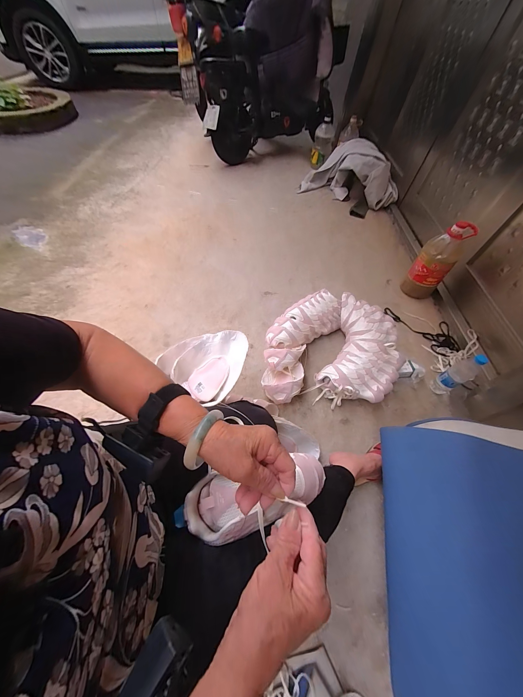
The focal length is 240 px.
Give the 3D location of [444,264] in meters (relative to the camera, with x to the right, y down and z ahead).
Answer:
(0.820, -0.375, 1.064)

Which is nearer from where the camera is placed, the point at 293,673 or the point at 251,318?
the point at 293,673

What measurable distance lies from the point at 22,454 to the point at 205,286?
1102 millimetres

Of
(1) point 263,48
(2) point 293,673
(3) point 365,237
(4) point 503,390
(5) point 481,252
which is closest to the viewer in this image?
(2) point 293,673

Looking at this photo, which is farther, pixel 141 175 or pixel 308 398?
pixel 141 175

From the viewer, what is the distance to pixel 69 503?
199 millimetres

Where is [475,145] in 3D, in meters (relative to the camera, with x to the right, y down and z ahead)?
(1.049, -0.999, 1.170)

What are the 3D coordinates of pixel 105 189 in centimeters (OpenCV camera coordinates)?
(-118.0, -120.5, 180.1)

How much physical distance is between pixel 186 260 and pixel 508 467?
4.858ft

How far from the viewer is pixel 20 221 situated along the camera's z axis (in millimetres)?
1519

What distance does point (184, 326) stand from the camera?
1.052m

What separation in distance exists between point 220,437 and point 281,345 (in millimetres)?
692

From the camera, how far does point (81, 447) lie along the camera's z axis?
235 mm

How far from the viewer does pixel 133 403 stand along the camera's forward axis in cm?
26.7

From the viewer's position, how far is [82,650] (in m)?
0.178

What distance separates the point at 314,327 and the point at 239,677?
88.8 cm

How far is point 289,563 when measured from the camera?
8.17 inches

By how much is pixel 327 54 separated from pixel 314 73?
12.7cm

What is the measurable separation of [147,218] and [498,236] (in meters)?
1.926

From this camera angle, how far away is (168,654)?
17.8cm

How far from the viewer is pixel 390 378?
834 mm

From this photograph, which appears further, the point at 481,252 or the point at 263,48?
the point at 263,48

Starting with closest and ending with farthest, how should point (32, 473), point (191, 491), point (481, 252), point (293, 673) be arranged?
1. point (32, 473)
2. point (191, 491)
3. point (293, 673)
4. point (481, 252)
